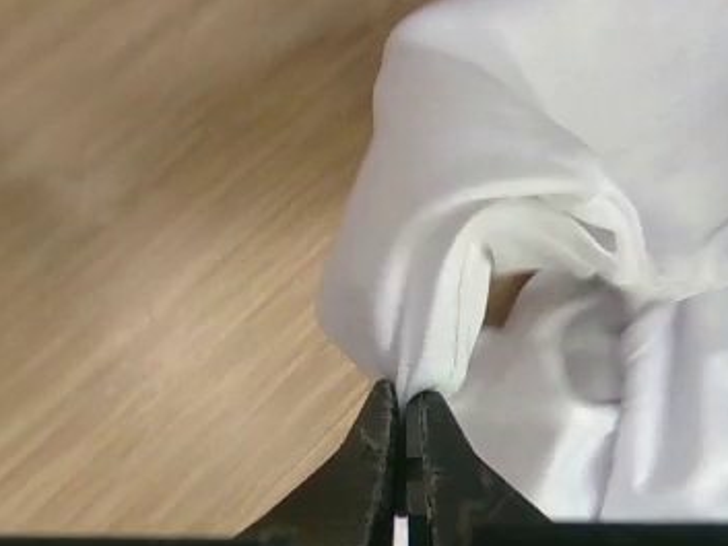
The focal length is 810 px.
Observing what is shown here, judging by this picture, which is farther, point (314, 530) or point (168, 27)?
point (168, 27)

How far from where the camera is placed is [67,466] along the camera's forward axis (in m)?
0.278

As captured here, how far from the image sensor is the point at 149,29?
273 millimetres

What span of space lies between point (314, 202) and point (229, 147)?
0.122ft

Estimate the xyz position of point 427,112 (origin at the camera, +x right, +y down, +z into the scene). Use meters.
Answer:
(0.018, -0.044, 0.221)

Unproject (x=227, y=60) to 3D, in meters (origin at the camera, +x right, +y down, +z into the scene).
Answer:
(-0.046, -0.073, 0.285)

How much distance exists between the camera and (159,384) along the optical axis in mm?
288

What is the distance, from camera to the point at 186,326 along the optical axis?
0.951 ft

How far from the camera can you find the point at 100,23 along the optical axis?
0.872 feet

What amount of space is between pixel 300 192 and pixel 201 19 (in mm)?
68

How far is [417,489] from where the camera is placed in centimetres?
9.4

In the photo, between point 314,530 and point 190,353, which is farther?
point 190,353

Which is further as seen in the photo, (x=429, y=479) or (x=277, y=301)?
(x=277, y=301)

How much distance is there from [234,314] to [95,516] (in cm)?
8.4

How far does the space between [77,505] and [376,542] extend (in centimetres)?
23.3

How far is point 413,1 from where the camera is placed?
1.027 ft

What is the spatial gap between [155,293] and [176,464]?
0.206 feet

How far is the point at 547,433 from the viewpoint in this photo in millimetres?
289

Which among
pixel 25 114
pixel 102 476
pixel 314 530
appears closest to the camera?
pixel 314 530

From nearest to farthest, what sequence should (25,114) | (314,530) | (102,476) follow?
(314,530) → (25,114) → (102,476)

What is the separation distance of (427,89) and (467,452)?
137 millimetres

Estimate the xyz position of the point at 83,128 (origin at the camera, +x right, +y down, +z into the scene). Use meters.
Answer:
(-0.090, -0.046, 0.267)

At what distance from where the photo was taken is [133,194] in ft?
0.907
